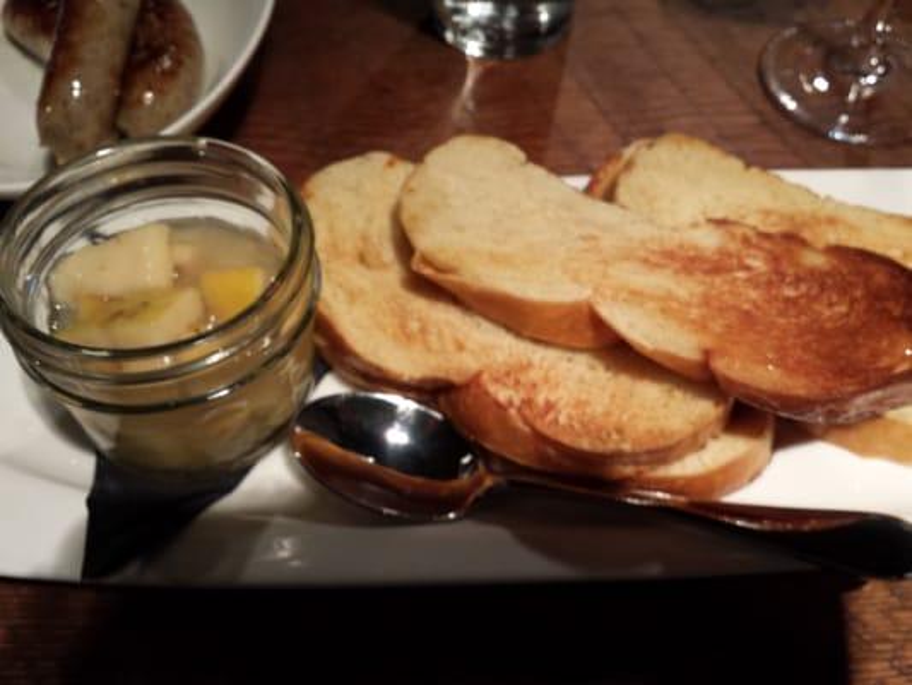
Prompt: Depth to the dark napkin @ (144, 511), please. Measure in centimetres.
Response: The z-distance from the camera to the dark napkin @ (144, 511) is 31.2 centimetres.

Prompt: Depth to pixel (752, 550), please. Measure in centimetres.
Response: The z-distance from the camera to pixel (752, 550) is 30.5 centimetres.

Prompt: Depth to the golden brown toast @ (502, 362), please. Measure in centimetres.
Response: The z-distance from the camera to the golden brown toast @ (502, 362) is 34.0 centimetres.

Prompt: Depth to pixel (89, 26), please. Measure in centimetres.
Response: The z-distance from the camera to pixel (89, 26) is 40.1 centimetres.

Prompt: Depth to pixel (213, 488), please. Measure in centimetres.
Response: The z-distance from the camera to pixel (213, 488) is 31.9 centimetres.

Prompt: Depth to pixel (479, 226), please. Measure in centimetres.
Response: The z-distance from the camera to pixel (479, 226) is 35.8 centimetres.

